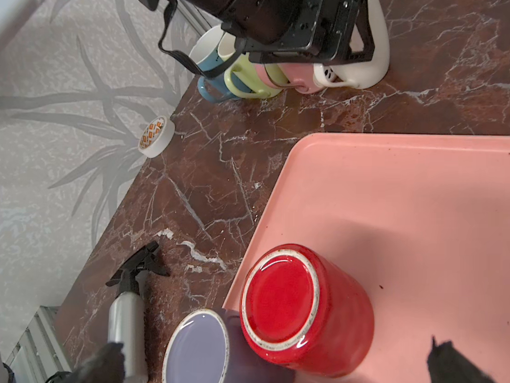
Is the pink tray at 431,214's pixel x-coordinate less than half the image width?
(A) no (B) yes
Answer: (A) no
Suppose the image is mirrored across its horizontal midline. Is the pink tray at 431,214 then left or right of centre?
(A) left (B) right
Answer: (B) right
